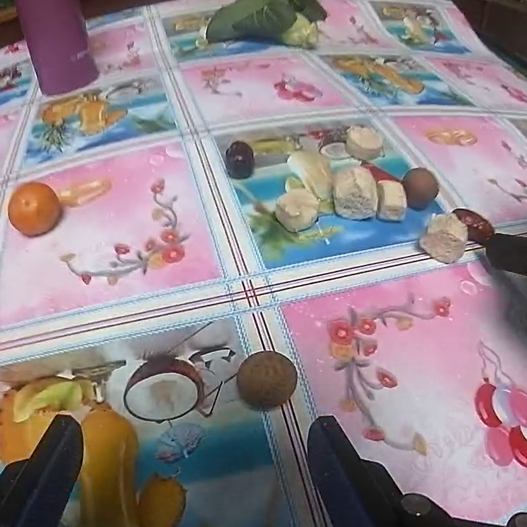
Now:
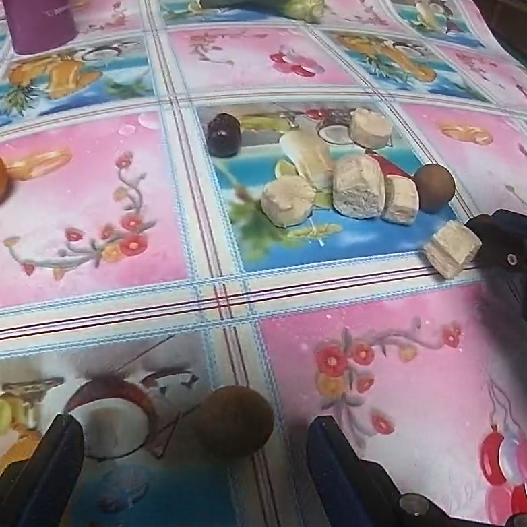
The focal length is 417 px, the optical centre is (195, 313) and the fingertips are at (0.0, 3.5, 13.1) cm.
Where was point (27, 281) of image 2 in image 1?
[86, 288]
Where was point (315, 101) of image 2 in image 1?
[316, 123]
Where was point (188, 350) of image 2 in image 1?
[225, 332]
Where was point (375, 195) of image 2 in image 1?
[368, 198]
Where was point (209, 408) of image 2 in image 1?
[246, 369]
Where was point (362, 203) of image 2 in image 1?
[358, 207]
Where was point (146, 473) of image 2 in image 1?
[198, 428]
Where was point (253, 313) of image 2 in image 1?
[275, 300]
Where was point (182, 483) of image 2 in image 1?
[227, 434]
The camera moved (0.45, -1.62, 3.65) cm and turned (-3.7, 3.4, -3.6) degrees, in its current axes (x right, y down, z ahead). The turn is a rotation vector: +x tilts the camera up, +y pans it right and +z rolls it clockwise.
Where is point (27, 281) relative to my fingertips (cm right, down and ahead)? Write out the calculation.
Same point in image 1: (86, 288)
Lens distortion: too large to triangulate
Depth by eye: about 16.7 cm
Right of the camera: about -7.1 cm
Down from the camera: about -1.4 cm
Offset = (right, down, depth) - fingertips = (-7.1, -1.4, 16.7) - (0.0, 3.5, 13.1) = (-7.1, -4.9, 3.6) cm
Between the fingers? no
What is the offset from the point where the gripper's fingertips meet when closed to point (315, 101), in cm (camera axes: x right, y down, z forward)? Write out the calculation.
Same point in image 1: (316, 123)
Lens distortion: too large to triangulate
Depth by eye: about 23.6 cm
Right of the camera: about 7.8 cm
Down from the camera: about -13.7 cm
Offset = (right, down, depth) - fingertips = (7.8, -13.7, 23.6) - (0.0, 3.5, 13.1) = (7.8, -17.2, 10.5) cm
Between the fingers? no
